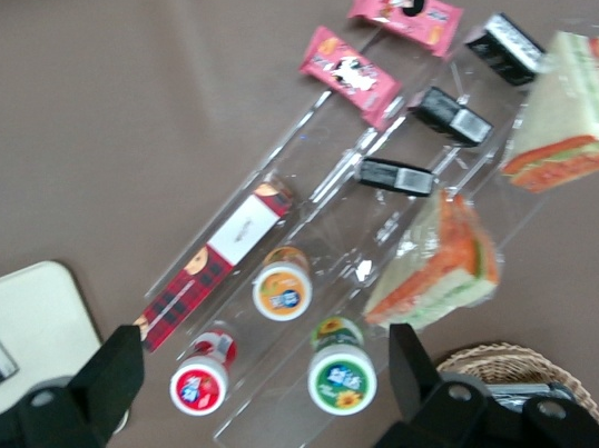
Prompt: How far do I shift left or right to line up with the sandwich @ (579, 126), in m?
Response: It's 0.219 m to the right.

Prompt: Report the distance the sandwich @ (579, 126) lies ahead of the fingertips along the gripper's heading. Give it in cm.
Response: Close to 17.3 cm.

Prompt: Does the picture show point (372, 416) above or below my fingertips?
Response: In the picture, point (372, 416) is below the fingertips.

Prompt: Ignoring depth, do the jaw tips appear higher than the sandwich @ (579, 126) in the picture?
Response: No.

